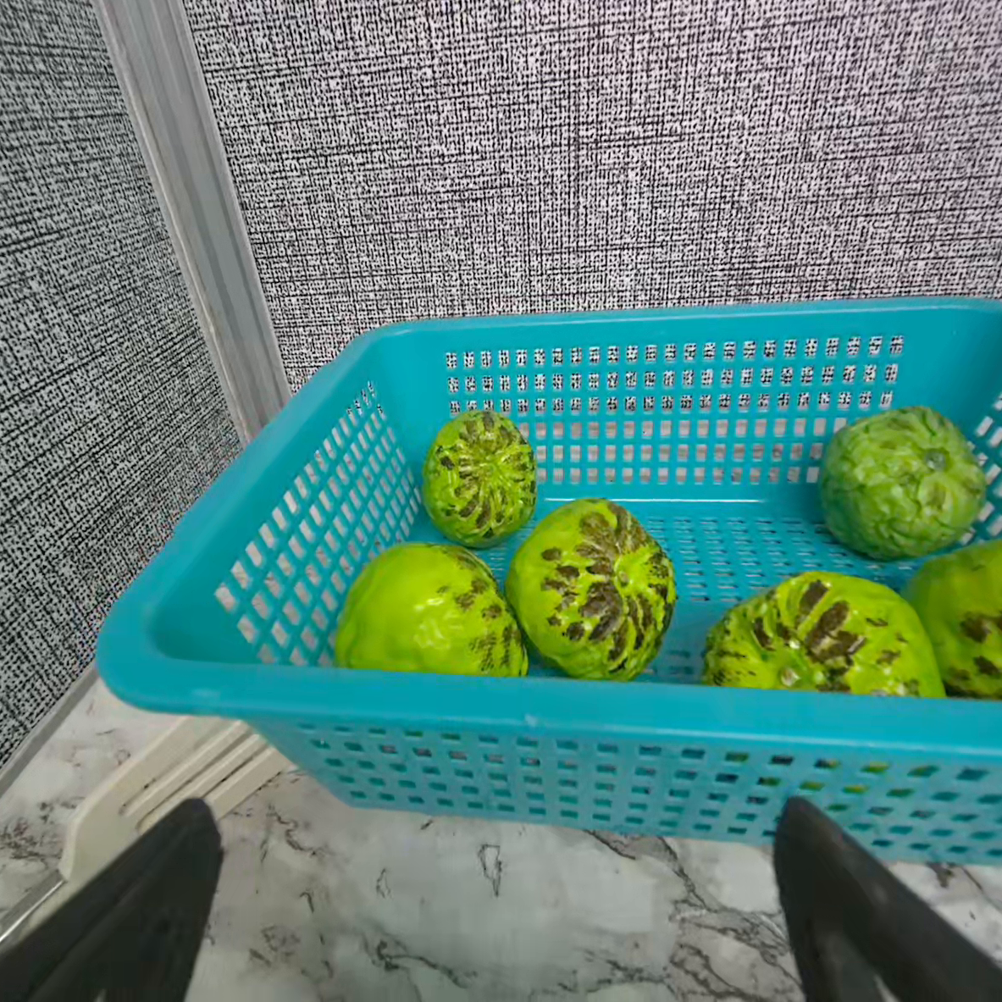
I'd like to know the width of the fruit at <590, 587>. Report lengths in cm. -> 6 cm
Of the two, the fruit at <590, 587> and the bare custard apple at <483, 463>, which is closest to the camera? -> the fruit
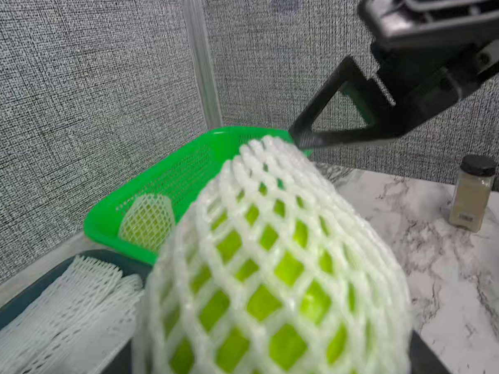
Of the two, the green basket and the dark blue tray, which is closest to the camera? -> the dark blue tray
